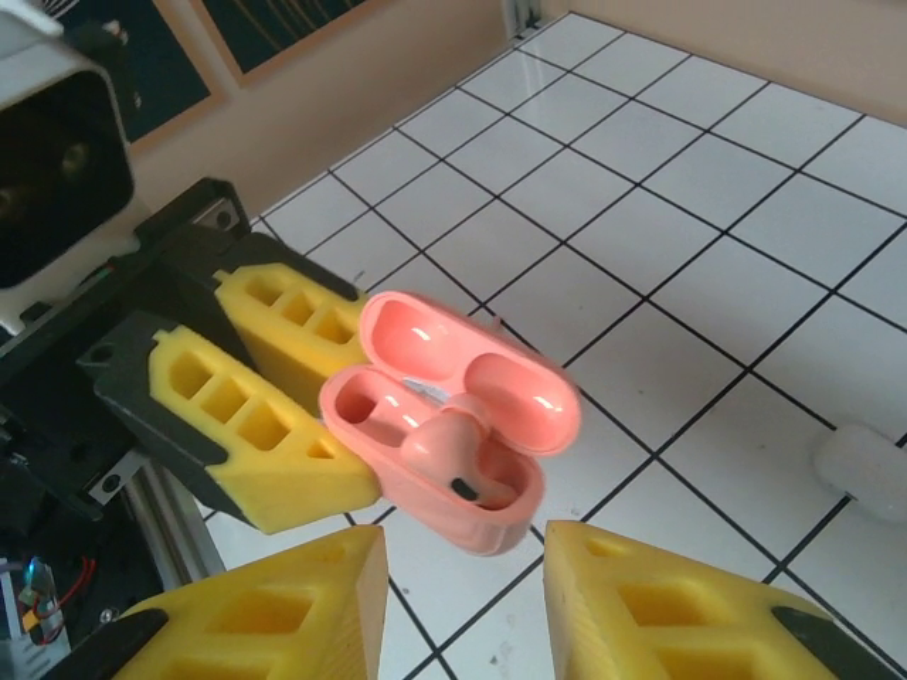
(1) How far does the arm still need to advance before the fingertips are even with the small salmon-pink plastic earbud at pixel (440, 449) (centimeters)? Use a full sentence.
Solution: Along where the gripper points, the separation between its tips and the small salmon-pink plastic earbud at pixel (440, 449) is 2.7cm.
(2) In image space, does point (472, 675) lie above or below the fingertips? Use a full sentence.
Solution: In the picture, point (472, 675) is below the fingertips.
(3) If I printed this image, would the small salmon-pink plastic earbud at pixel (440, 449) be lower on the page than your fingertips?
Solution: No.
